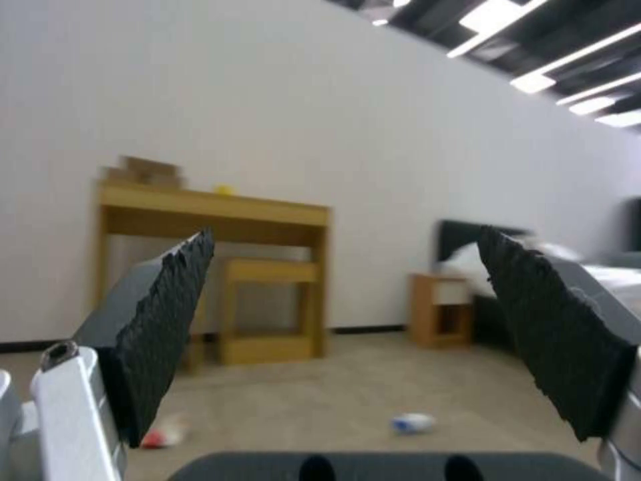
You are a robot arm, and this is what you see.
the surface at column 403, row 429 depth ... 132 centimeters
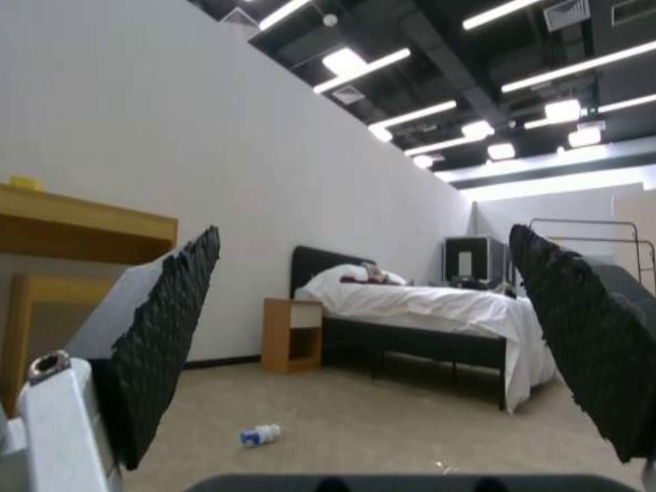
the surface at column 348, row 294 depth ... 297 centimeters
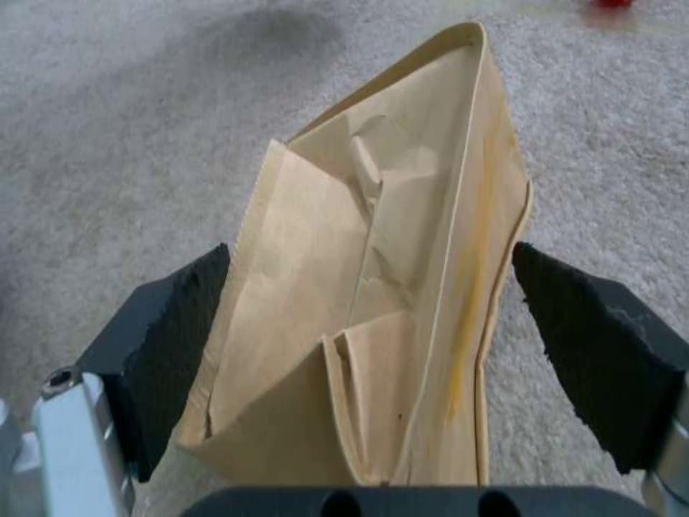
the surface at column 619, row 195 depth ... 22 centimeters
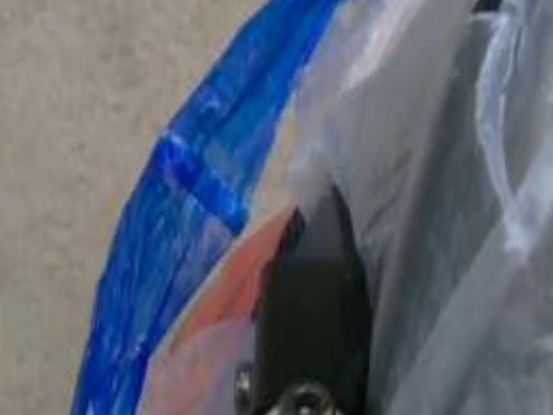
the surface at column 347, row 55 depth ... 14 centimeters
